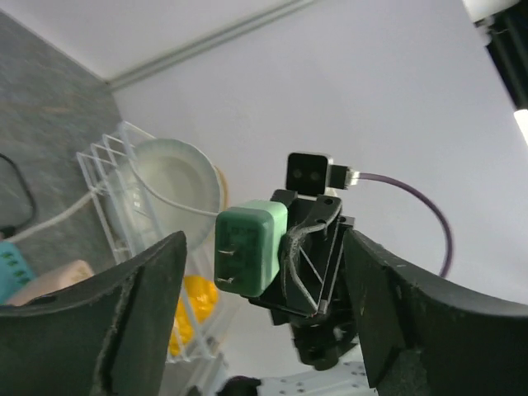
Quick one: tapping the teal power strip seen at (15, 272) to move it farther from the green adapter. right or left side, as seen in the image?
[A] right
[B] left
A
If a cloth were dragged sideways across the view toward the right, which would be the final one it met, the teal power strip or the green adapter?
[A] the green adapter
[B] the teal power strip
A
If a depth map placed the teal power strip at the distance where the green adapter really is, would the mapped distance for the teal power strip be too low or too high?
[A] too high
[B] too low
B
